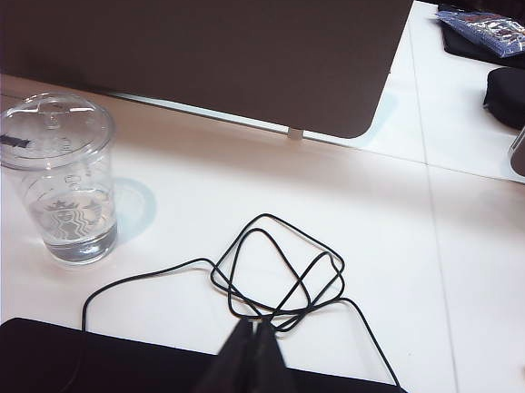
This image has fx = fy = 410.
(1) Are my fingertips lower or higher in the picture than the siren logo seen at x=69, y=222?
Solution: lower
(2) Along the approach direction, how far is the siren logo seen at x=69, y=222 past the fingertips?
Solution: 8.6 inches
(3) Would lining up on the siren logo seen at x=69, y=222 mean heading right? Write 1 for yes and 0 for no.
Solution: 0
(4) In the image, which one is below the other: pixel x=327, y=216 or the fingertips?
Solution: the fingertips
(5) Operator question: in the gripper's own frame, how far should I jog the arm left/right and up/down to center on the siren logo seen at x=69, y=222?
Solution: 7.6 inches left, 5.6 inches down
